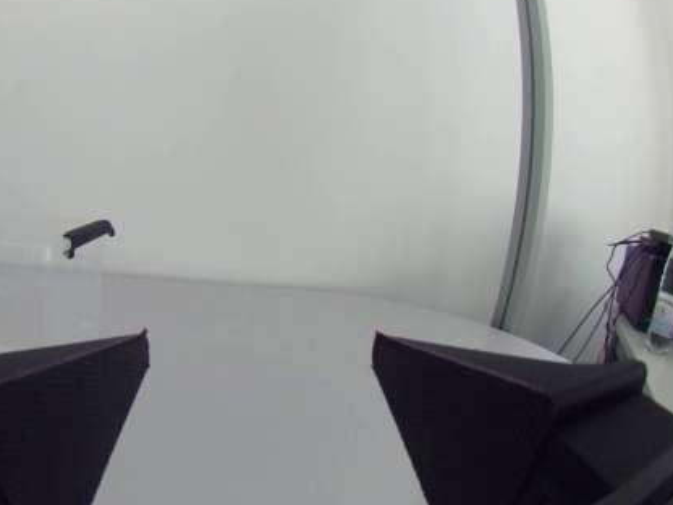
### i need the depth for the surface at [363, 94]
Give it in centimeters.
76.2 cm.

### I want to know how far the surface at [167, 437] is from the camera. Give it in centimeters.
29.1 cm.

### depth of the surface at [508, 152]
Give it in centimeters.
88.5 cm.

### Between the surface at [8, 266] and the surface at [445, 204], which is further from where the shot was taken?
The surface at [445, 204].

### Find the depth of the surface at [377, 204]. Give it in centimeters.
82.8 cm.

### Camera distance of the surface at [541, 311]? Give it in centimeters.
103.8 cm.

